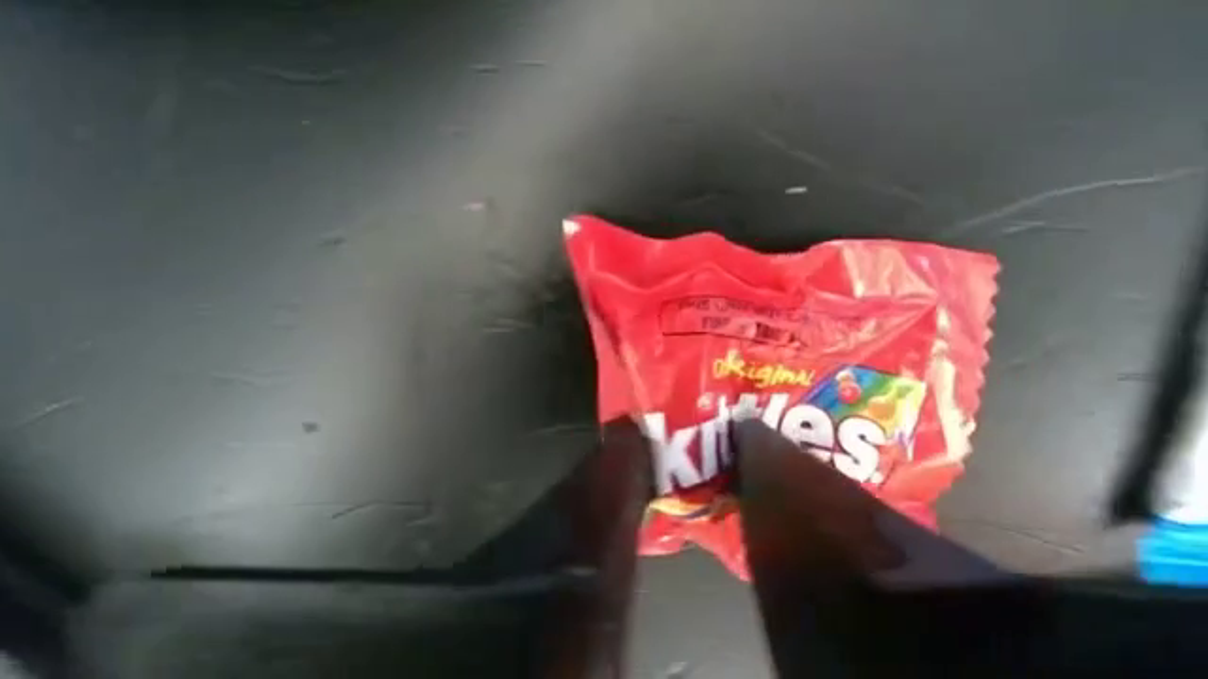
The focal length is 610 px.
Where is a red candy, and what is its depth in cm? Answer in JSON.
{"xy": [820, 340], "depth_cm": 9.6}
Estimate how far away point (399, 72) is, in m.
0.100
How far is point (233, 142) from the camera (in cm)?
10.3
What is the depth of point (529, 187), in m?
0.104
